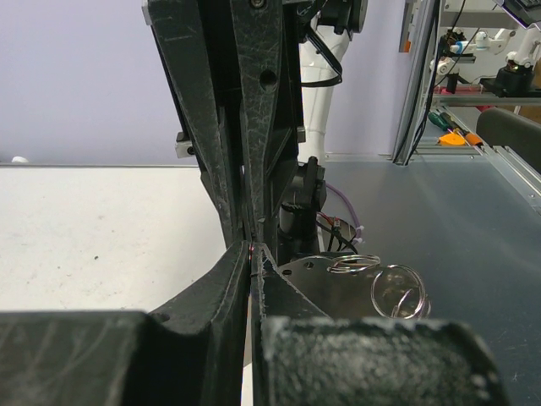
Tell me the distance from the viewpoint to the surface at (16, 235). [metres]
around 0.639 m
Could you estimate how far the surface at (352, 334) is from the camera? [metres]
around 0.033 m
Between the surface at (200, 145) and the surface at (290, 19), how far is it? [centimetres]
around 7.2 cm
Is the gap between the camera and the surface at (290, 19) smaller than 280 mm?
yes
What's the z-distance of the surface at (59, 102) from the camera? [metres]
around 0.818 m
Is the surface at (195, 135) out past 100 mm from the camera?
yes
